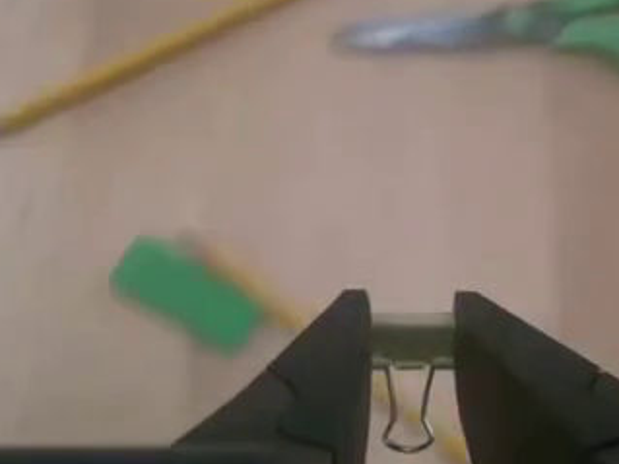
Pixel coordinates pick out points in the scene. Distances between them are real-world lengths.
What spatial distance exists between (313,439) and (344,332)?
2.5 cm

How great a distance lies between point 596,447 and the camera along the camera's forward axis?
0.185 ft

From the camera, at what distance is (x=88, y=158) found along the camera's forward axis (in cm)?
22.1

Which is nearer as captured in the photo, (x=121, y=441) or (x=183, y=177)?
(x=121, y=441)

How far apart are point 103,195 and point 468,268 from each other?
5.33 inches

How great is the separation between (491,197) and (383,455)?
107mm

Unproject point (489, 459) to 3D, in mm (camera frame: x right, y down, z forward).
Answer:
(24, 30, 83)

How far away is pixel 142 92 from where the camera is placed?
23.0 centimetres

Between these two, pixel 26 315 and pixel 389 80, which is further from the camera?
pixel 389 80

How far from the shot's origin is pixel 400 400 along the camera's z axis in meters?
0.222

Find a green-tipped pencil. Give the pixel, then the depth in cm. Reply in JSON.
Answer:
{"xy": [181, 290], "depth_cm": 21.5}

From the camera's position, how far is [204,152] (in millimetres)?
229

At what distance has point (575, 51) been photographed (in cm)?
27.0

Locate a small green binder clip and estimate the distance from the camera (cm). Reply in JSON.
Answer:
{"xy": [402, 340], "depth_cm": 10.2}

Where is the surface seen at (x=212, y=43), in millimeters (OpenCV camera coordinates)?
(-36, -71, 239)

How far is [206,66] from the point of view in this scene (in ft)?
0.776

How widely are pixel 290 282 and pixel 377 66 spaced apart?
0.309 ft

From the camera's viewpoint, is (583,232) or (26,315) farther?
(583,232)

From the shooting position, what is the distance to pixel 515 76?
262 millimetres
